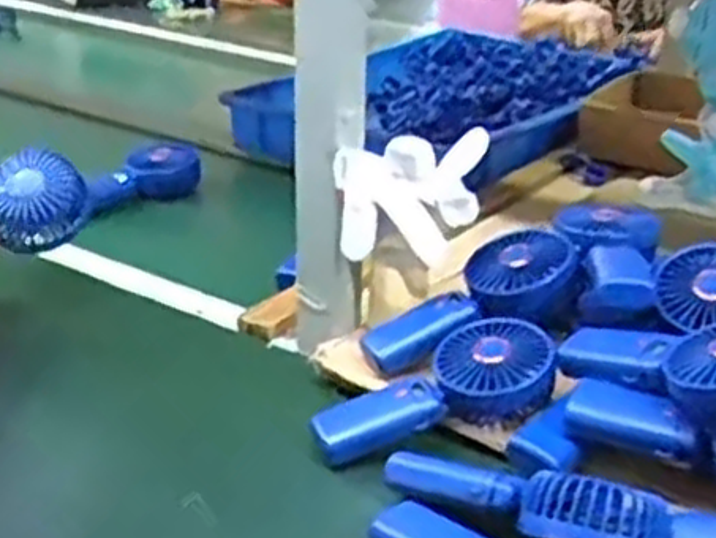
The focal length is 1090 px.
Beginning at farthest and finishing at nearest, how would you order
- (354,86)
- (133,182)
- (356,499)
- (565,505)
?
(133,182), (354,86), (356,499), (565,505)

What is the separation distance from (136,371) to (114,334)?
3.21 inches

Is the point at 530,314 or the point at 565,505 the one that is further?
the point at 530,314

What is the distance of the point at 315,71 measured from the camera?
0.833 meters

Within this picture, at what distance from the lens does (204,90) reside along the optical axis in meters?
1.947

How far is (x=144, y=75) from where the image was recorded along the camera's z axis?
6.592 feet

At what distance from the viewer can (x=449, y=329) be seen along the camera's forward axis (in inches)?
33.01

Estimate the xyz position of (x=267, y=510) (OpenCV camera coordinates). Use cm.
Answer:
(-6.1, 16.2, 73.0)

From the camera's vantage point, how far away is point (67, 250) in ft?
3.833

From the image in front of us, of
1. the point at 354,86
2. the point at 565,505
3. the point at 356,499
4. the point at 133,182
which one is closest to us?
the point at 565,505

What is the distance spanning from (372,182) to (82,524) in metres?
0.327

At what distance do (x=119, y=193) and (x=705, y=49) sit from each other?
0.671 meters

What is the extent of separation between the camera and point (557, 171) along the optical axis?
1.307 metres

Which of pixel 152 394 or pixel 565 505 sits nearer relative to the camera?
pixel 565 505

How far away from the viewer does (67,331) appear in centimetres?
99.0

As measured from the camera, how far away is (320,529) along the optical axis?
0.715m

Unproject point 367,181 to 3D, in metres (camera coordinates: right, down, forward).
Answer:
(0.007, -0.067, 0.840)

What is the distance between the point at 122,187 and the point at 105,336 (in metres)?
0.344

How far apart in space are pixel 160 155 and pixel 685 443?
2.600ft

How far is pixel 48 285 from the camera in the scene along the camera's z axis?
3.533 ft

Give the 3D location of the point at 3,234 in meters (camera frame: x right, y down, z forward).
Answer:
(-0.300, -0.028, 0.925)

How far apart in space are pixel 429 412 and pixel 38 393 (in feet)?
1.092

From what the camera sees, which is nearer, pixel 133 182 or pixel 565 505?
pixel 565 505
